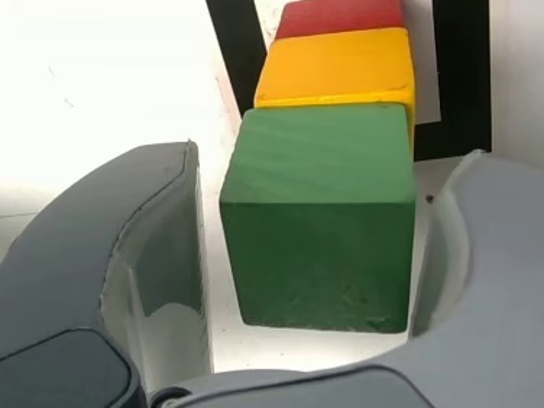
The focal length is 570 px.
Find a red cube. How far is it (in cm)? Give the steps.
Position in the image: (342, 7)
Endpoints: (281, 18), (403, 6)
Apparent size = sqrt((403 - 281)**2 + (18 - 6)**2) = 123 px
Actual size ~ 4.0 cm
Distance = focal length * actual size / apparent size = 570 * 4.0 / 123 = 18.5 cm
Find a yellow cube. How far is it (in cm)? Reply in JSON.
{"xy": [333, 70], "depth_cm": 15.3}
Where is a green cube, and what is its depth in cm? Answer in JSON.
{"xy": [319, 216], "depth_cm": 11.0}
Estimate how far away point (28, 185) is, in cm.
30.0
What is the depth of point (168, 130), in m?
0.258
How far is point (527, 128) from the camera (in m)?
0.218
